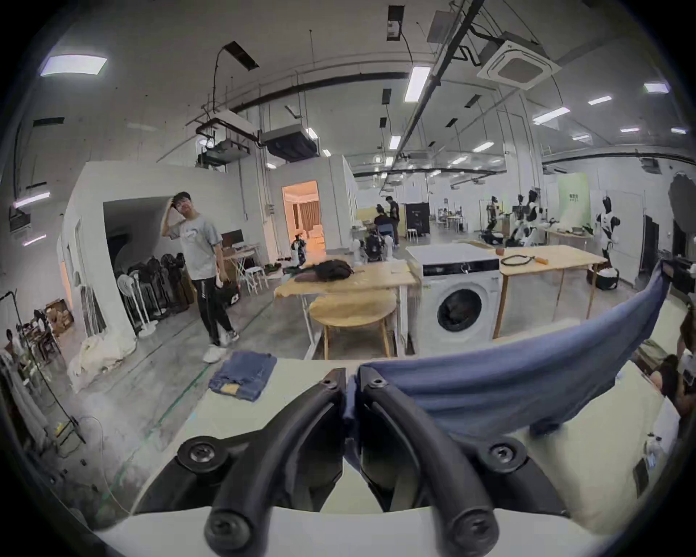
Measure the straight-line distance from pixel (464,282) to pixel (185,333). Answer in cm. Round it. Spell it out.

three hundred forty-seven centimetres

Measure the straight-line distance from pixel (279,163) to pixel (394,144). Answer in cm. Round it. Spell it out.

three hundred eighty-five centimetres

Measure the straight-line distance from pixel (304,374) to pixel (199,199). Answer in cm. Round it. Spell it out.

five hundred ten centimetres

